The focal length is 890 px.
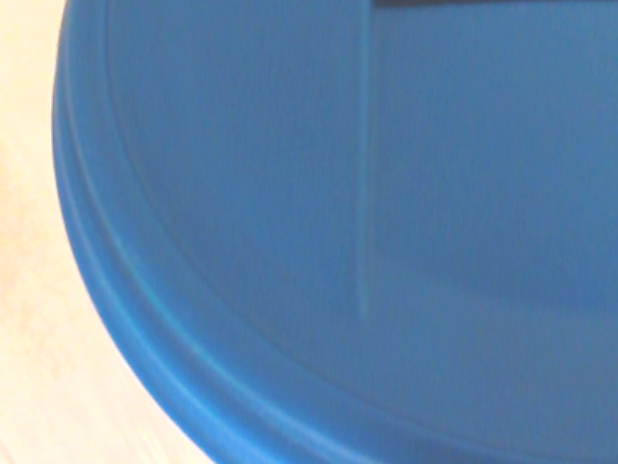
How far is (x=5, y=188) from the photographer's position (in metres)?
0.35

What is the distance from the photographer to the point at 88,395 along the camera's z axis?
0.37 meters

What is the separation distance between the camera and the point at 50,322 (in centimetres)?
36.3

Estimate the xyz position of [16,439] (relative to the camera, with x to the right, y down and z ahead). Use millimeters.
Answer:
(-118, 84, 369)

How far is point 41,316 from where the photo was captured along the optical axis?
362mm

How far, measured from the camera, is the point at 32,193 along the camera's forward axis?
356 millimetres

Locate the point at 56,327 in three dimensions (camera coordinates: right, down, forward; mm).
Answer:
(-102, 38, 363)

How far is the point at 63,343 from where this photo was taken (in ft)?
1.20

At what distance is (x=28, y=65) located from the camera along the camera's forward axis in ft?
1.15

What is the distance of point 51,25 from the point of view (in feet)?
1.15

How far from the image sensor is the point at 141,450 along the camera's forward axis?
0.37 m
